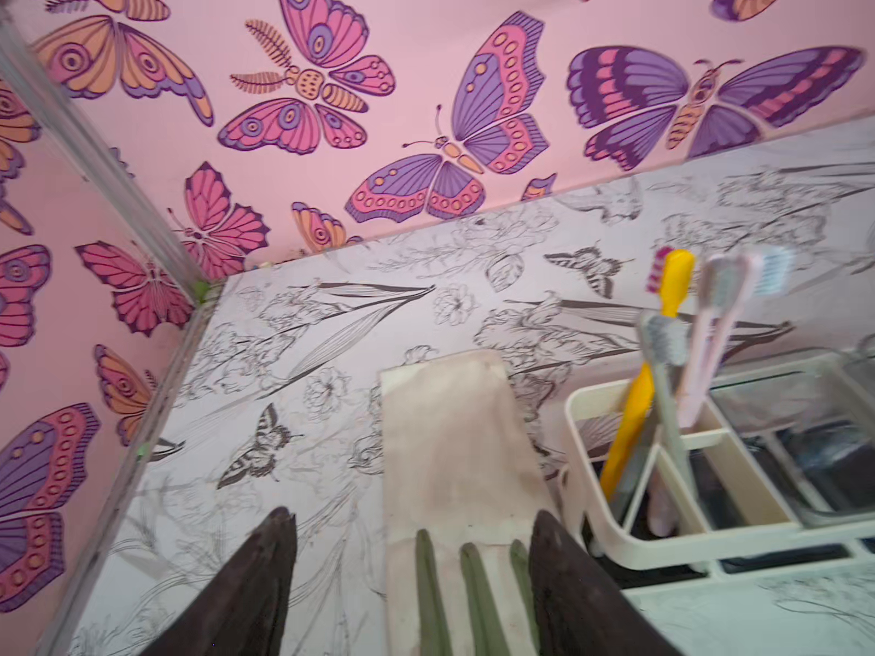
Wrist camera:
From fingertips to the yellow brush, what's the distance (centimeters)? Round it. Tell me briefly.
Answer:
15 cm.
